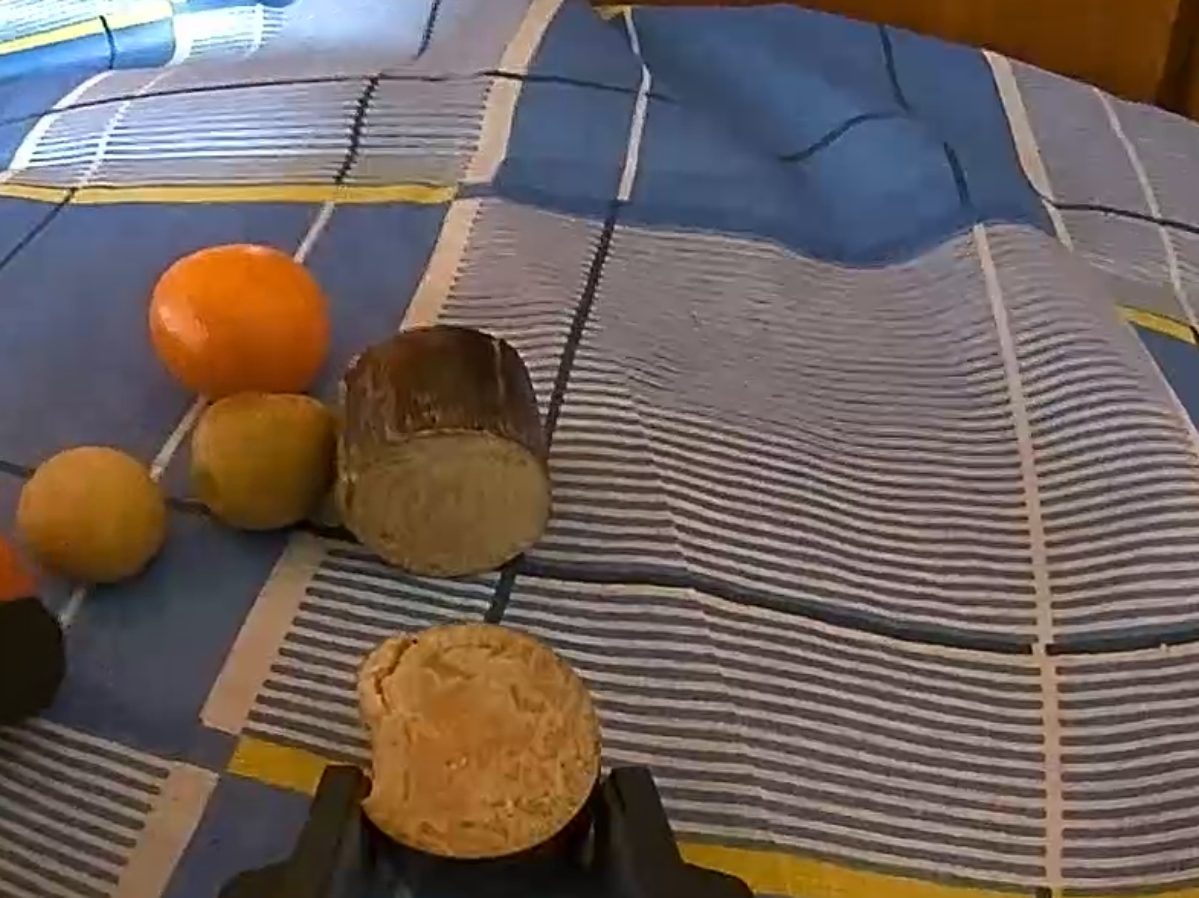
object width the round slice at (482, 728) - 1.1 in
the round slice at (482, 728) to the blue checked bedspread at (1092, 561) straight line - 4.5 in
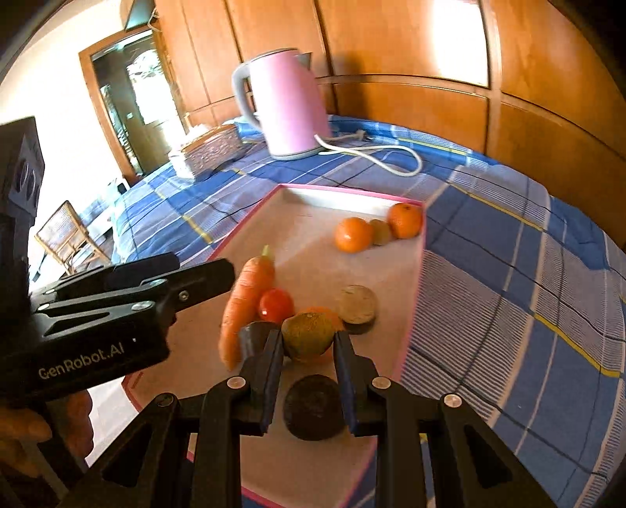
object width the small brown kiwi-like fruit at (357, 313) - 1.1 in
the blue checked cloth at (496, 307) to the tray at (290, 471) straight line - 8.5 in
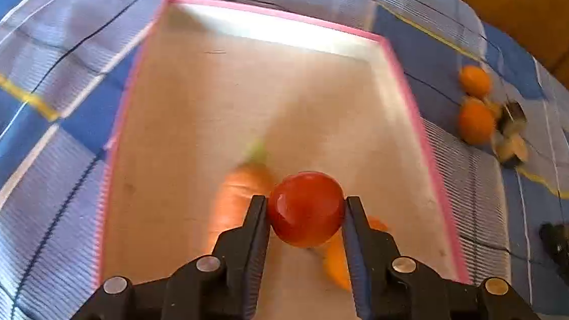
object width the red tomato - 1.1 in
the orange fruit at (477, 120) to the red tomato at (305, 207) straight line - 8.6 in
